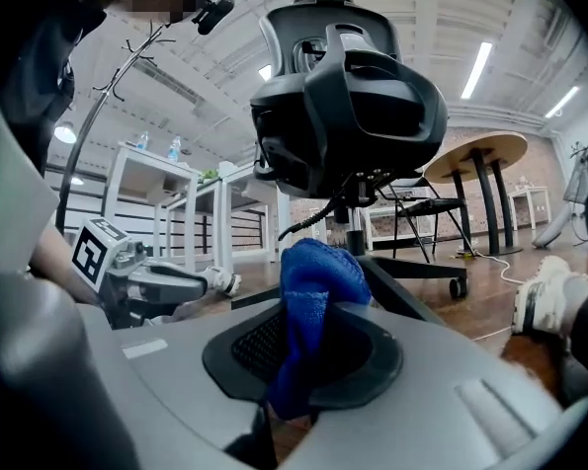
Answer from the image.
Estimate how far from the lens the spot at x=183, y=203 is.
A: 1415 millimeters
B: 335 millimeters
C: 2908 millimeters
D: 688 millimeters

A

Estimate how far from the lens the spot at x=255, y=195 is.
A: 2518 millimeters
B: 1165 millimeters

B

Estimate how far from the lens the spot at x=251, y=188 is.
A: 3446 millimeters
B: 1086 millimeters
C: 610 millimeters
D: 1935 millimeters

B

Estimate how far from the lens the spot at x=409, y=180 is.
A: 612 millimeters
B: 1799 millimeters
C: 1049 millimeters

C

Estimate how far from the lens the spot at x=262, y=280 is.
A: 1847 millimeters
B: 874 millimeters

B

